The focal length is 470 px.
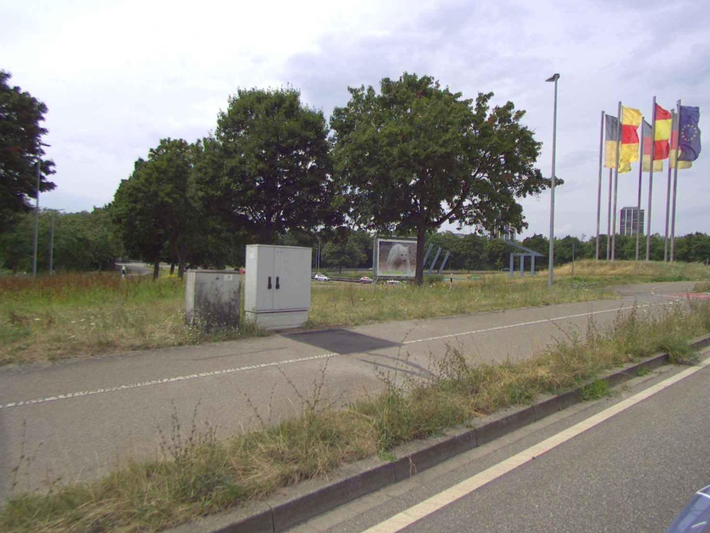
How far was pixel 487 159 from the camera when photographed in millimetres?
33722

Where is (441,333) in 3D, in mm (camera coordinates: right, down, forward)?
(1479, 1100, 8244)

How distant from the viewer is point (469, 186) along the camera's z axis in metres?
31.0

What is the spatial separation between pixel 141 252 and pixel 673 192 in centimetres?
6339

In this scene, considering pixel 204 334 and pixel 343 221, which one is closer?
pixel 204 334

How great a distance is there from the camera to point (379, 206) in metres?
28.3

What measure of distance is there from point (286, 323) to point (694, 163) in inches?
2637

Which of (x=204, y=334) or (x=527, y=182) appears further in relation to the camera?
(x=527, y=182)

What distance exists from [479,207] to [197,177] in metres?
18.3

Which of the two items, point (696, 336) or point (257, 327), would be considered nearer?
point (257, 327)

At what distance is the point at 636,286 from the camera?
32977 mm

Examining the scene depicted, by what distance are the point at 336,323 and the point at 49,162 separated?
32.3 meters

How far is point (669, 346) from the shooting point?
7799 millimetres

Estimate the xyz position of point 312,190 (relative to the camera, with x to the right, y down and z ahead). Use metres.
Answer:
(-2.76, -4.73, 30.74)

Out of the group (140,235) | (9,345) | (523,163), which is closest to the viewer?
(9,345)

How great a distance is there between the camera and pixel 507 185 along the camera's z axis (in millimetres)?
28546

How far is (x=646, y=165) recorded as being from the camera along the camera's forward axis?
63.6 m

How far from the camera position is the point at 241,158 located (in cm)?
3017

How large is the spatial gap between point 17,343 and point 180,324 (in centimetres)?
208

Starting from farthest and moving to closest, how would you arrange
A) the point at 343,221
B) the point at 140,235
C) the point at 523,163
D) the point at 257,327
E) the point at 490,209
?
the point at 140,235 > the point at 343,221 > the point at 490,209 > the point at 523,163 > the point at 257,327

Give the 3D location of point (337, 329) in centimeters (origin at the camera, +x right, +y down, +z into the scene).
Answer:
(-30, 105, 816)

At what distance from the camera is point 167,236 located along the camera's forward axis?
130 feet

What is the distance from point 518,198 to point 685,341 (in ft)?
67.3
